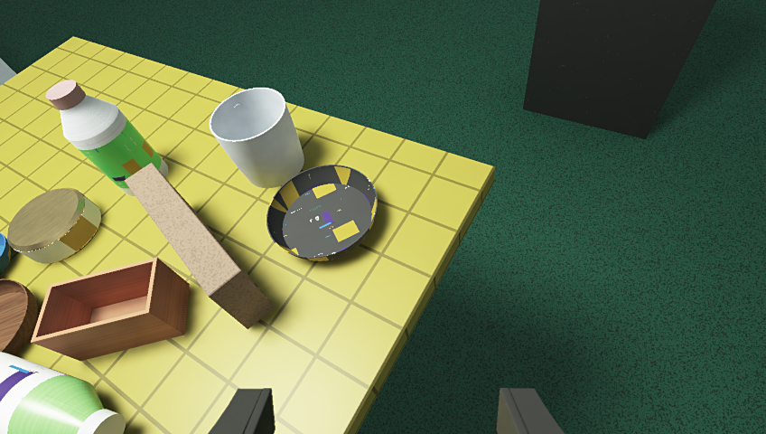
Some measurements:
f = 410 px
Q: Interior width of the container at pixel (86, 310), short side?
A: Approximately 4.7 centimeters.
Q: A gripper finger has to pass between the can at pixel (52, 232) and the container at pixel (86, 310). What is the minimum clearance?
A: Approximately 8.1 centimeters.
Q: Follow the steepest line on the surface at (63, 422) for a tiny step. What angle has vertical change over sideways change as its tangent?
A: Approximately 27 degrees.
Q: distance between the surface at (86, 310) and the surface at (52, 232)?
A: Approximately 10.1 centimeters.
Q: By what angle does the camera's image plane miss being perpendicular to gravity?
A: Approximately 36 degrees.
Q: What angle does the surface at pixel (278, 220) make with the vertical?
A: Approximately 25 degrees.
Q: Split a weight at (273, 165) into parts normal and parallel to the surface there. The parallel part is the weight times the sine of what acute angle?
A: Approximately 86 degrees.
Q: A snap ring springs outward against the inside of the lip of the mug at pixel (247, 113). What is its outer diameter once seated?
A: Approximately 7.9 centimeters.
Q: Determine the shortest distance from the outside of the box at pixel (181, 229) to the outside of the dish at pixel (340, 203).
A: Approximately 3.8 centimeters.
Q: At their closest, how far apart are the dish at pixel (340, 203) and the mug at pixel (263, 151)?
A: Approximately 1.9 centimeters.
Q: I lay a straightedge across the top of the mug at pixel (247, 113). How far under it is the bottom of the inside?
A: Approximately 7.8 centimeters.
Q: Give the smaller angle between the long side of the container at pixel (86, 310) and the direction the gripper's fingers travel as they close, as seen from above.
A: Approximately 11 degrees.
